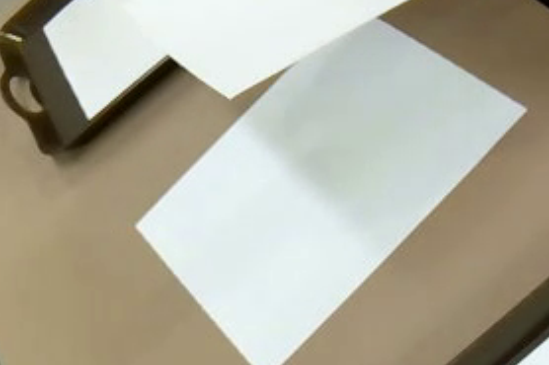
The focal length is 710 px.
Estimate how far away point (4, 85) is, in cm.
76.6
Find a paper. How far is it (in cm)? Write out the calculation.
Pixel: (368, 133)
Opposite edges: (199, 302), (443, 58)
Apparent size = sqrt((443 - 199)**2 + (302 - 58)**2) = 345 px
Physical size ~ 29.4 cm
Distance from the camera = focal length * physical size / apparent size = 710 * 29.4 / 345 = 60.5 cm
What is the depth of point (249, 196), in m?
0.610
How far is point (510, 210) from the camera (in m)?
0.513
